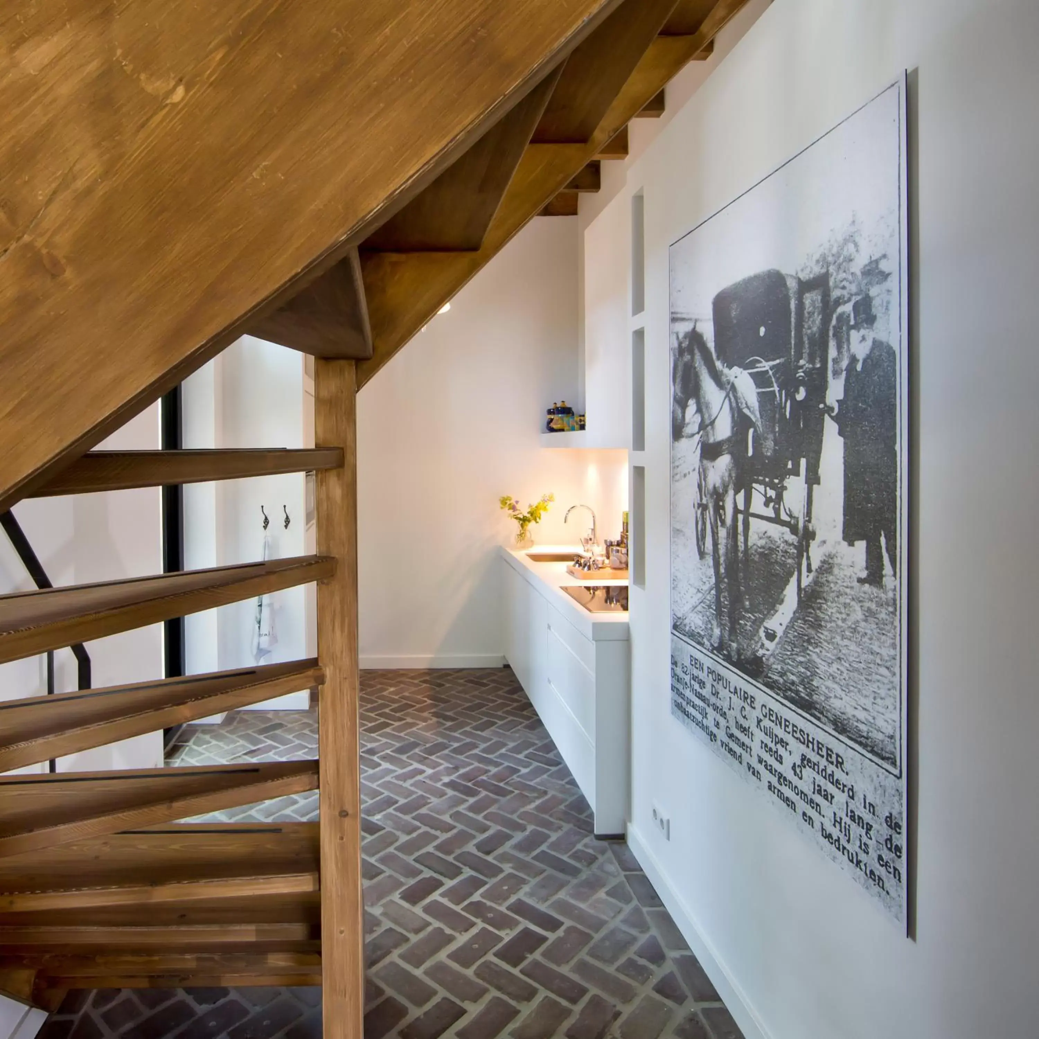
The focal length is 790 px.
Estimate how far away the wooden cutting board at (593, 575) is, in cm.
475.0
